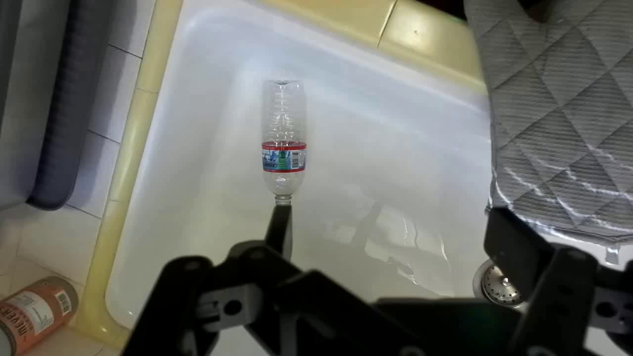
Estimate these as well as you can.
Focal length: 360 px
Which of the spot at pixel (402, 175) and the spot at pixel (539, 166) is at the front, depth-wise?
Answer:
spot at pixel (539, 166)
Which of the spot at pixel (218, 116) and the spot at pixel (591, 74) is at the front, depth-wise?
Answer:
spot at pixel (591, 74)
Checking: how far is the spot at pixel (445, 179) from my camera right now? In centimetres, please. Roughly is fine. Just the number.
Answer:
57
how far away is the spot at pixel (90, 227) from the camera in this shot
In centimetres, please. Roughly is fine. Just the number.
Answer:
65
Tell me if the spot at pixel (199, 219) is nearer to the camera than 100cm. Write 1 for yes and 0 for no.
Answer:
1
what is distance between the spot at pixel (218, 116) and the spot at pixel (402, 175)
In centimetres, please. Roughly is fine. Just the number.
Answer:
32
